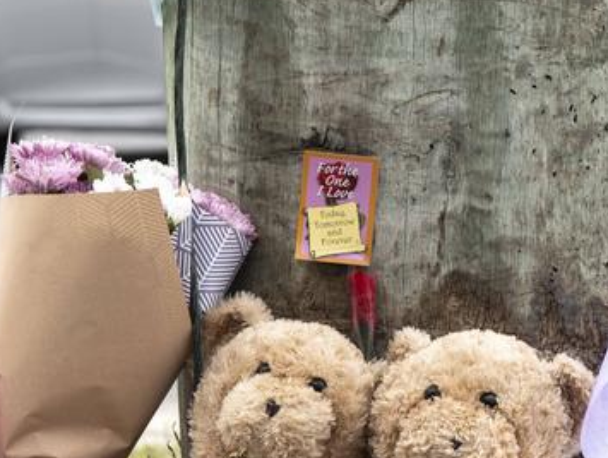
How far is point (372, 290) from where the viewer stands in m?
3.74

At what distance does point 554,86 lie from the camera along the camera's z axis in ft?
12.1

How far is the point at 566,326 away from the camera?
3.76 metres

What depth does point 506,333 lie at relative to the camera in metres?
3.73

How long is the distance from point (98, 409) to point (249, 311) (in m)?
0.30

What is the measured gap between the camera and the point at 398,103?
3.67 m

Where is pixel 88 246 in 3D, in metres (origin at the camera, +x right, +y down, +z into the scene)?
(-0.36, 0.03, 3.65)

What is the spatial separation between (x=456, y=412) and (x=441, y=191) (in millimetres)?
471

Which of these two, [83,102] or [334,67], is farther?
[83,102]

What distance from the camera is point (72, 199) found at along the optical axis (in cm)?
364

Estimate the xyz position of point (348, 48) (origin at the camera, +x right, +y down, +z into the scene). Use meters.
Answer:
(0.07, -0.30, 3.67)

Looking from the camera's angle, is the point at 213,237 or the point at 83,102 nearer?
the point at 213,237

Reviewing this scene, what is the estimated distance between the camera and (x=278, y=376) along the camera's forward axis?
347cm

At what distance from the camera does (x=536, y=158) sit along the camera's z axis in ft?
12.1

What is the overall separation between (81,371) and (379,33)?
2.45 ft

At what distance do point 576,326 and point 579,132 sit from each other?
33 centimetres

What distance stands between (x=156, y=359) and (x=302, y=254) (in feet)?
1.00

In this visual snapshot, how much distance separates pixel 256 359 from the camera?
11.5 ft

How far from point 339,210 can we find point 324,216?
0.10ft

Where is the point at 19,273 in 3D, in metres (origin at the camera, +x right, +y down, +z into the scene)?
(-0.47, 0.07, 3.70)

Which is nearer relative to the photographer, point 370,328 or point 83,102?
point 370,328
